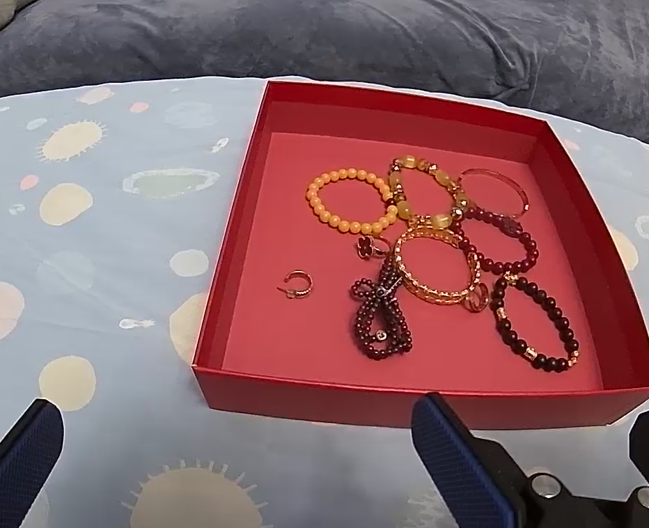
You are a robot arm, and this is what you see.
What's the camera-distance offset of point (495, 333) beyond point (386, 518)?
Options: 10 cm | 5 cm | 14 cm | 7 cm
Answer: 7 cm
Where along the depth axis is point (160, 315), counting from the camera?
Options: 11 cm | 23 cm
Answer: 23 cm
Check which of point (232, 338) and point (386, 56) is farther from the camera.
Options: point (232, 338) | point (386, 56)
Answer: point (386, 56)
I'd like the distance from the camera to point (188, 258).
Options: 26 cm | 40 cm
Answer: 26 cm
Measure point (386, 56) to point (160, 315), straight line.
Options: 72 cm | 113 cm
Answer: 72 cm
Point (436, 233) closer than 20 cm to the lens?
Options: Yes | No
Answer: No
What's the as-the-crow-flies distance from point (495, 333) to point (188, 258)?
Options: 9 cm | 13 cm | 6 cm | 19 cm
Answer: 19 cm
